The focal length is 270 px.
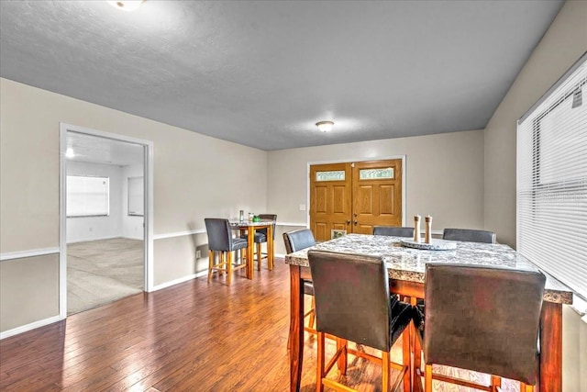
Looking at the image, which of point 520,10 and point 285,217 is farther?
point 285,217

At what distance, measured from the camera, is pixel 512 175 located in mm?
2670

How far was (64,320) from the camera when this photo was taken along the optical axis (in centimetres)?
282

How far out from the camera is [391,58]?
6.78ft

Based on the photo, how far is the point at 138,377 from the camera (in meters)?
1.93

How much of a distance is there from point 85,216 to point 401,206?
8.57 metres

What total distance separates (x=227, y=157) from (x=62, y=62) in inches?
118

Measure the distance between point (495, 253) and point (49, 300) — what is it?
3997 mm

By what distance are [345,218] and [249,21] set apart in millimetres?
4155

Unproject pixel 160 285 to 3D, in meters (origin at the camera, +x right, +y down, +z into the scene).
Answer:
(-1.91, 1.29, 3.87)

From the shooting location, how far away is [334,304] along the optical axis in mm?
1473

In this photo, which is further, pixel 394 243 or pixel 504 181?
pixel 504 181

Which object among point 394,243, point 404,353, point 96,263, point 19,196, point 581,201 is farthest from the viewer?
point 96,263

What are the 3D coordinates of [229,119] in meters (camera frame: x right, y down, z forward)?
(-0.87, -1.04, 3.69)

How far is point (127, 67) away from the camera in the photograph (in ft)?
7.32

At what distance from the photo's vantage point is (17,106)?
2555 mm

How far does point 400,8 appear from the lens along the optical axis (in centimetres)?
151

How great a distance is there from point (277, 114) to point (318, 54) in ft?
4.89

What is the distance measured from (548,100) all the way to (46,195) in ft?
14.3

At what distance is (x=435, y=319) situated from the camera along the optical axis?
1222mm

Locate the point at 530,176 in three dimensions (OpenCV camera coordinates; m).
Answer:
(1.91, -0.16, 2.17)

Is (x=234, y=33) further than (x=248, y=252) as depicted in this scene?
No

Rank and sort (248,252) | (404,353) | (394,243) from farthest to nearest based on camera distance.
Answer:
(248,252)
(394,243)
(404,353)
